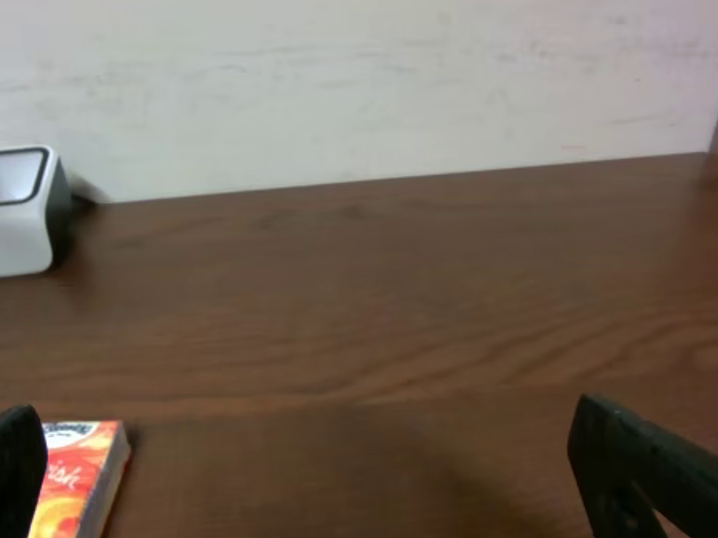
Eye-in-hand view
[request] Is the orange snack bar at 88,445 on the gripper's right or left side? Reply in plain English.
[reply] Left, I think.
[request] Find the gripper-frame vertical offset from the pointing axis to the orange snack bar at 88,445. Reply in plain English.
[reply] Go 128 mm down.
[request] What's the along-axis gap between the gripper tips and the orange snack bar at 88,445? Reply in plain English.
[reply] Looks like 130 mm.
